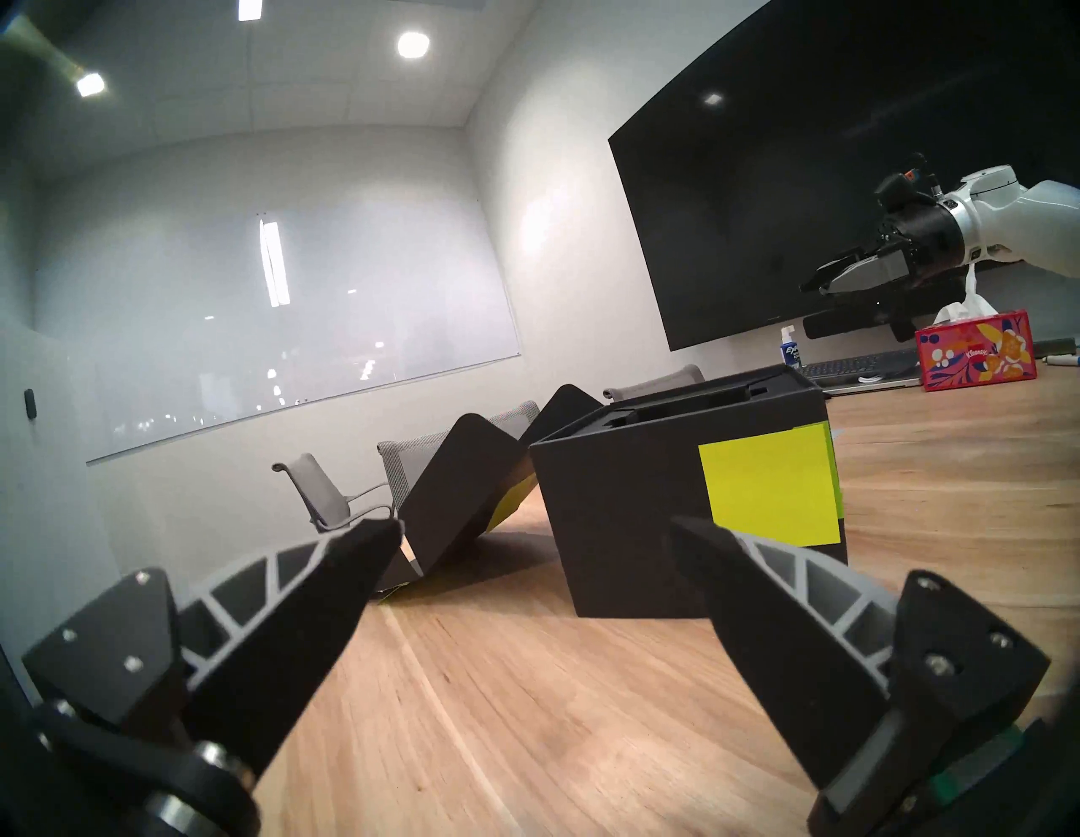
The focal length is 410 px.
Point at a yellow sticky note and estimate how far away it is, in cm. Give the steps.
Position in the image: (770, 484)
Edges: (710, 505), (837, 481)
Apparent size = sqrt((837 - 710)**2 + (505 - 481)**2) = 129 px
Actual size ~ 7.6 cm
Distance = focal length * actual size / apparent size = 410 * 7.6 / 129 = 24.2 cm
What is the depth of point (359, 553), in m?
0.085
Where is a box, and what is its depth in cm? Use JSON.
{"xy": [733, 452], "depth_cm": 24.6}
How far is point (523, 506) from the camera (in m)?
0.736
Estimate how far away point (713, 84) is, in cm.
118.8
